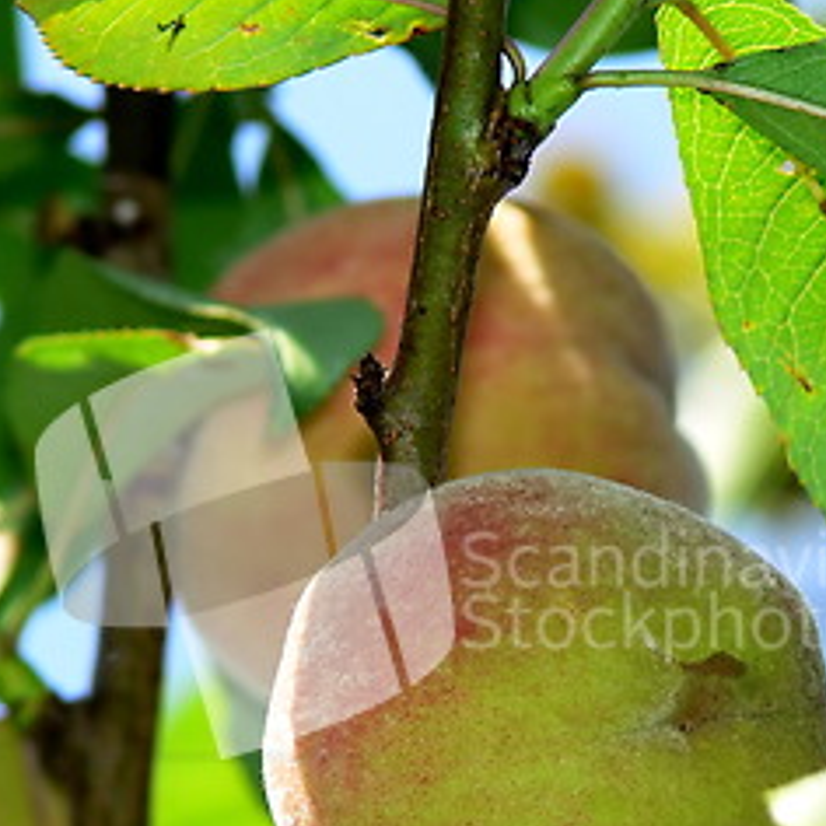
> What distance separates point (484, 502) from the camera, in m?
0.414 meters
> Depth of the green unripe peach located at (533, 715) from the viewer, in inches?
15.6 inches
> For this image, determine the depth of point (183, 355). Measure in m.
0.501 meters
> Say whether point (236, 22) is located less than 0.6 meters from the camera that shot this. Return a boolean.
True
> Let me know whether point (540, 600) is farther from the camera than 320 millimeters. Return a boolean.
True
